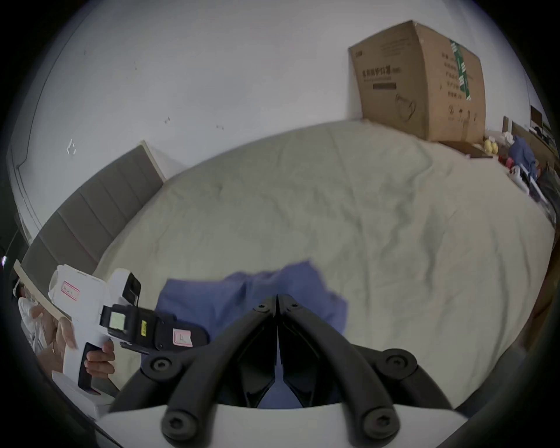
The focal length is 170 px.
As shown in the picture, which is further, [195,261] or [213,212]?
[213,212]

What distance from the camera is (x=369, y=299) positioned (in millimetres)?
155

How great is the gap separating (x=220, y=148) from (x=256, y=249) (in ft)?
3.239

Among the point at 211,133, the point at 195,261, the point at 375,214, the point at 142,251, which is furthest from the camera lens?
the point at 211,133

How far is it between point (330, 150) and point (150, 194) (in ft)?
3.663

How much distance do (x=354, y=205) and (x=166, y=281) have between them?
1.234 feet

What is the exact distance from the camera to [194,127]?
0.881 metres

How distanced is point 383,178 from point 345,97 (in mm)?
876

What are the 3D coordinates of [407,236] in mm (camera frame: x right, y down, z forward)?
(182, 17, 193)

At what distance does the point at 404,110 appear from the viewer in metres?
0.468

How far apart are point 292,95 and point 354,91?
40.8cm

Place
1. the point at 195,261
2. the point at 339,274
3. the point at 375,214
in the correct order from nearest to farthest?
the point at 339,274 → the point at 375,214 → the point at 195,261

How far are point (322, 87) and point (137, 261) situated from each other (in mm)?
1216

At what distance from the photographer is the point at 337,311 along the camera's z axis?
0.511ft

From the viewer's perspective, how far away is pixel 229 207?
388 mm

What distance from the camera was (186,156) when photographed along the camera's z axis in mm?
1002

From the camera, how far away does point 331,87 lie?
0.759 meters

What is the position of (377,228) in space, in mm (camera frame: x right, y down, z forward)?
(146, 6, 221)

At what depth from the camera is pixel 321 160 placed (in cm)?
44.6

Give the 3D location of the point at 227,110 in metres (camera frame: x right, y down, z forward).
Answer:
(-0.325, -0.704, 0.842)

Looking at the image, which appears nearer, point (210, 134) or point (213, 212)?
point (213, 212)

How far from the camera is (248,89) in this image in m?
0.764

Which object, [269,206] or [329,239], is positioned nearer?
[329,239]
